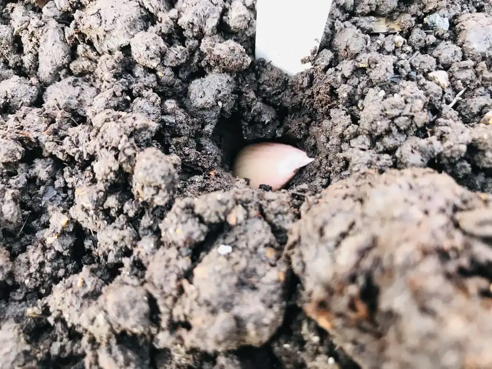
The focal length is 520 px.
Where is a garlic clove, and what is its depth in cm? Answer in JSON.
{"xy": [269, 164], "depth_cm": 19.8}
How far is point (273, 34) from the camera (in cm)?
18.7
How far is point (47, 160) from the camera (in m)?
0.18
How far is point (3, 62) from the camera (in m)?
0.21
